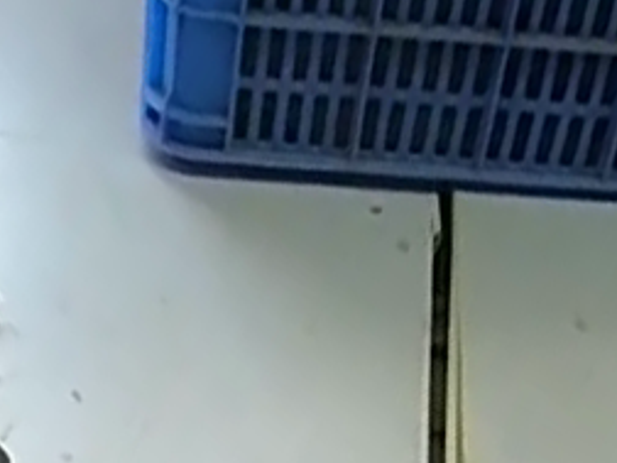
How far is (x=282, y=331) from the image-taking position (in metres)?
0.773

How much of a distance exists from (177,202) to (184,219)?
0.021 m

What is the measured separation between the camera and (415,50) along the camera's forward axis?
852 millimetres

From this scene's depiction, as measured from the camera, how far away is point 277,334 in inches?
30.37

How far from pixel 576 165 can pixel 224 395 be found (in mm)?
301

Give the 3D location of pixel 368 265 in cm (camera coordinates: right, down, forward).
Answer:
(3.5, 2.0, 85.7)

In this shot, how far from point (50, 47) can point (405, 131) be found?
277mm

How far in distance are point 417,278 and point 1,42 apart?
361 mm

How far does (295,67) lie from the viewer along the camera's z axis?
2.833 feet

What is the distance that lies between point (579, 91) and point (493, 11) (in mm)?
76

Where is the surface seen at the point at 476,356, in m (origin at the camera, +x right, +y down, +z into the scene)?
(0.085, 0.063, 0.747)

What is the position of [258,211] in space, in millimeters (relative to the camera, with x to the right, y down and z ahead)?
(-30, -12, 864)

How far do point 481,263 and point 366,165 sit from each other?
9.8 centimetres

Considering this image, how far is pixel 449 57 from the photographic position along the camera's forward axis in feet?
2.799

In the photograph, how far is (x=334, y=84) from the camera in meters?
0.866

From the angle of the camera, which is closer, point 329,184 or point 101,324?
point 101,324

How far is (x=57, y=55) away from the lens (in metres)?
0.993

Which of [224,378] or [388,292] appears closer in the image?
[224,378]

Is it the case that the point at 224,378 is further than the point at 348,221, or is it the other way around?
the point at 348,221

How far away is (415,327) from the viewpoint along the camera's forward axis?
0.811m

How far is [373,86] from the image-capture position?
34.12 inches
